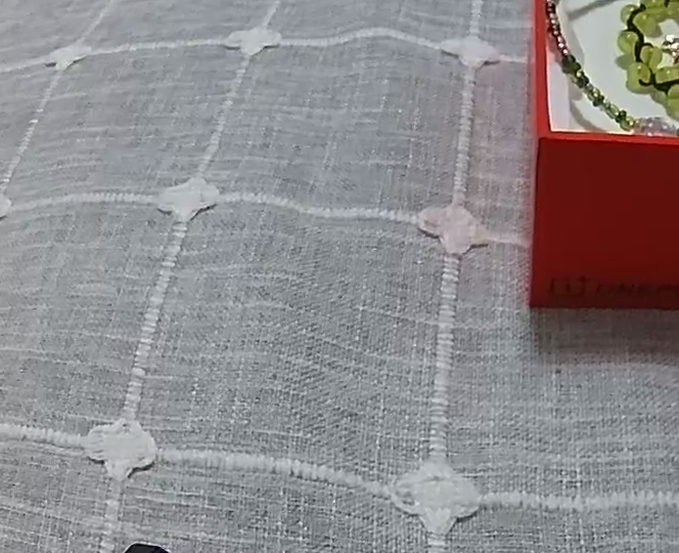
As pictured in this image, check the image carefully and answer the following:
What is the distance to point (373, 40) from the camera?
23.1 cm

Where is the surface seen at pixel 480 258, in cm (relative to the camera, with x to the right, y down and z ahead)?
(3.4, -0.4, 17.8)

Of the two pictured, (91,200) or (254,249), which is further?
(91,200)

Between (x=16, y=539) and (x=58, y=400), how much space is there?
0.116ft

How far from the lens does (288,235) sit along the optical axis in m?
0.190

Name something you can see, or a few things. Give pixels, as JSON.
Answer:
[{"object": "green bead bracelet", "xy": [674, 36]}]

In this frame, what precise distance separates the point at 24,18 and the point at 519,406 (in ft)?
0.841

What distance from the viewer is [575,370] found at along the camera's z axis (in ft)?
0.517

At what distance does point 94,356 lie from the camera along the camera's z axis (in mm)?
179

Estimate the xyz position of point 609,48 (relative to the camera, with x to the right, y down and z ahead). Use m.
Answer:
(0.060, -0.053, 0.158)

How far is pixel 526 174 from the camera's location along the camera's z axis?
0.192 m

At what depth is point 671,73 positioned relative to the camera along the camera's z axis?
0.152 metres

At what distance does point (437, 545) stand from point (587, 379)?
0.050 meters

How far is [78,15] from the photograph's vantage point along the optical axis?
27.4 centimetres

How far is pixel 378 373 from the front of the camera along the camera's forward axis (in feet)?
0.542

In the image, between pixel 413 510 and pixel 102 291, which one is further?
pixel 102 291

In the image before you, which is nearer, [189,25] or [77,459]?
[77,459]

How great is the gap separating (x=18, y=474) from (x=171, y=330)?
2.06 inches
